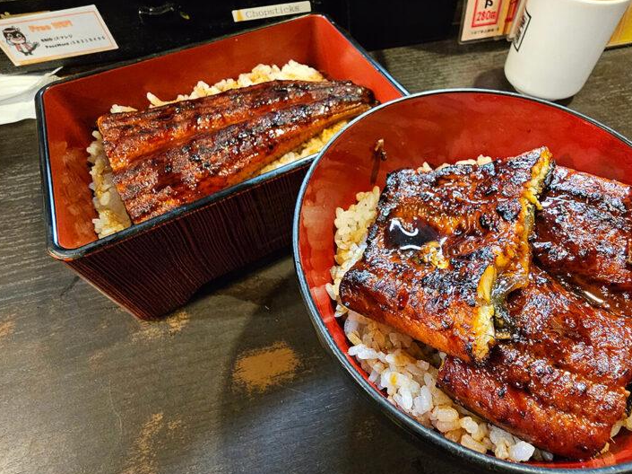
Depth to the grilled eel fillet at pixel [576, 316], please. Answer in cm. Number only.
17.5
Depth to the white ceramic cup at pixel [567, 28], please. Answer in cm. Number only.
28.6
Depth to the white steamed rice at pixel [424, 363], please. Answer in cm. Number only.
19.0
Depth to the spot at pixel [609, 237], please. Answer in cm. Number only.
19.4
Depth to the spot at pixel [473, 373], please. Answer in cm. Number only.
17.0
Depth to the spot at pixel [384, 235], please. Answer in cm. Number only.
20.1
